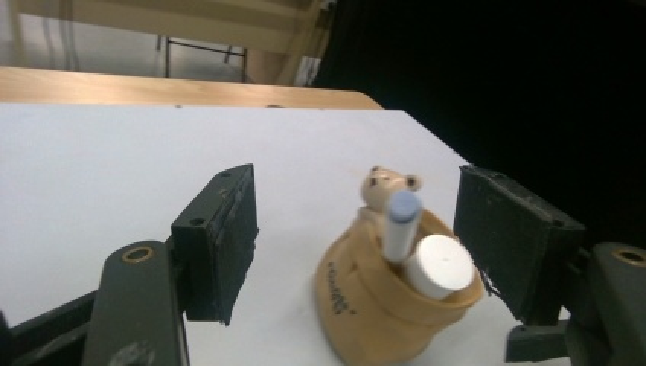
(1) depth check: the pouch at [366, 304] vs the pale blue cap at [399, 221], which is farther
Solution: the pouch
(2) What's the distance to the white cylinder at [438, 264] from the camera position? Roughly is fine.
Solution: roughly 15 cm
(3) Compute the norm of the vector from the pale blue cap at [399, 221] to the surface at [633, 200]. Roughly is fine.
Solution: roughly 99 cm
